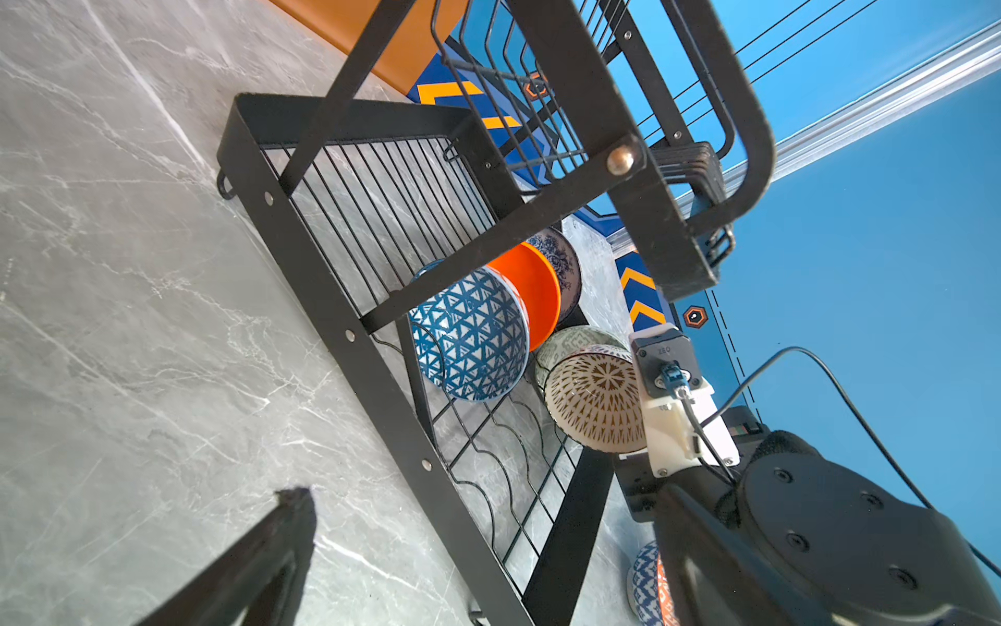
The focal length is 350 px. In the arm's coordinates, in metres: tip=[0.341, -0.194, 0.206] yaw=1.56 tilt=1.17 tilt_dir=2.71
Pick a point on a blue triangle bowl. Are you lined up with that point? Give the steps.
Blue triangle bowl: pixel (471, 335)
Where the gripper would land if lowered straight down: (259, 521)
Offset right in the image ≈ 0.105 m
Offset up in the image ≈ 0.128 m
Image right, in the arm's axes = (cos(yaw), sin(yaw)) = (cos(1.56), sin(1.56)) = (0.011, 1.000)
Image up, in the arm's axes = (-sin(yaw), cos(yaw)) = (-1.000, 0.011)
Move = offset right × image right + offset up × image up = 0.105 × (0.011, 1.000) + 0.128 × (-1.000, 0.011) = (-0.127, 0.106) m
Goal = tip + move = (0.341, -0.194) + (-0.127, 0.106) = (0.214, -0.088) m
Distance to move = √((-0.127)² + 0.106²) = 0.165 m
Lined up (within 0.02 m)? 0.165 ≥ 0.02, so no
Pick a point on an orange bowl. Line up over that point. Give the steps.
Orange bowl: pixel (536, 292)
Where the gripper would land if lowered straight down: (259, 521)
Offset right in the image ≈ 0.163 m
Offset up in the image ≈ 0.180 m
Image right, in the arm's axes = (cos(yaw), sin(yaw)) = (cos(1.56), sin(1.56)) = (0.011, 1.000)
Image up, in the arm's axes = (-sin(yaw), cos(yaw)) = (-1.000, 0.011)
Move = offset right × image right + offset up × image up = 0.163 × (0.011, 1.000) + 0.180 × (-1.000, 0.011) = (-0.178, 0.165) m
Goal = tip + move = (0.341, -0.194) + (-0.178, 0.165) = (0.163, -0.029) m
Distance to move = √((-0.178)² + 0.165²) = 0.243 m
Lined up before the move (within 0.02 m)? 0.243 ≥ 0.02, so no
